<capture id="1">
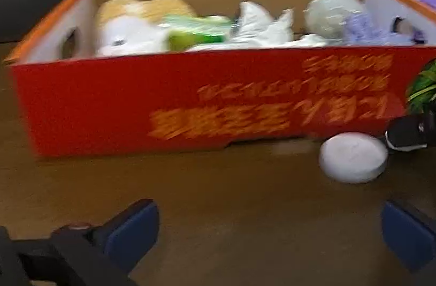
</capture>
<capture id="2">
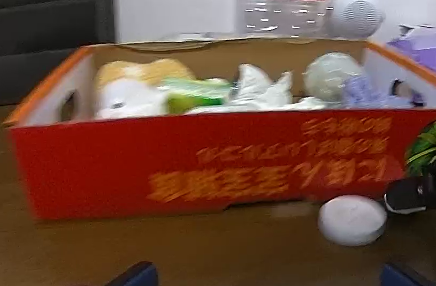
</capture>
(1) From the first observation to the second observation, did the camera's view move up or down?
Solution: up
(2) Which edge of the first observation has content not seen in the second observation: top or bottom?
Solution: bottom
